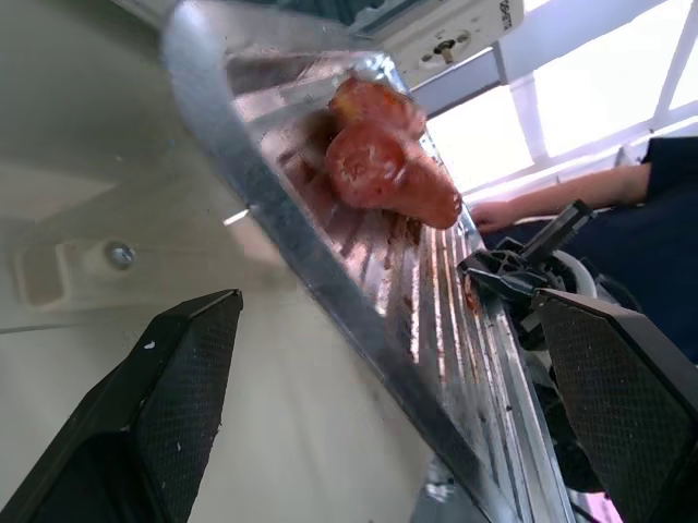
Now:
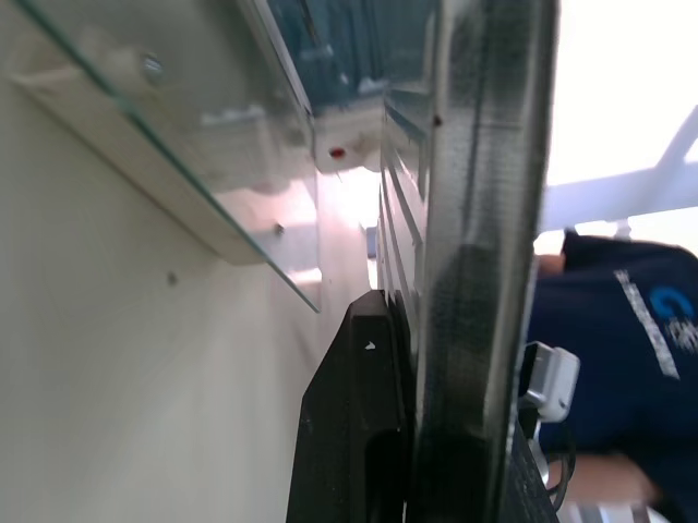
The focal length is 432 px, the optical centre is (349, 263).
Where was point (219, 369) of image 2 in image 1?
[294, 379]
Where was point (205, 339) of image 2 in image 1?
[273, 365]
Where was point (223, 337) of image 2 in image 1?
[287, 352]
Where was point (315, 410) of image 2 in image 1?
on the gripper
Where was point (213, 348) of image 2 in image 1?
[282, 367]
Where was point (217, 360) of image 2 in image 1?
[289, 373]
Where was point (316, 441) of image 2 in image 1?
on the gripper
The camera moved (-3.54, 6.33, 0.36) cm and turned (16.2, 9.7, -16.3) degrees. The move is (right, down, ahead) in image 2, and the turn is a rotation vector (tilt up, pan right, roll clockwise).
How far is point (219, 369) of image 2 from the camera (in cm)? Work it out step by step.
Match in image 1: (294, 379)
Lens distortion: small
Without the rotation = (294, 379) rotated by (-16.2, -9.7, 16.3) degrees = (150, 496)
Shift in y = 496 - 369 = 127 px
Pixels from centre = 496 - 263 = 233 px
Depth = (focal length · move down - pixels from centre · move ahead) / shift = (432 · 6.33 - 233 · 0.36) / 127 = (2734.56 - 83.88) / 127 = 2650.68 / 127 = 20.9 cm
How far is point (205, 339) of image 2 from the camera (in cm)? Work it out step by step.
Match in image 1: (273, 365)
Lens distortion: small
Without the rotation = (273, 365) rotated by (-16.2, -9.7, 16.3) degrees = (132, 473)
Shift in y = 473 - 339 = 134 px
Pixels from centre = 473 - 263 = 210 px
Depth = (focal length · move down - pixels from centre · move ahead) / shift = (432 · 6.33 - 210 · 0.36) / 134 = (2734.56 - 75.6) / 134 = 2658.96 / 134 = 19.8 cm
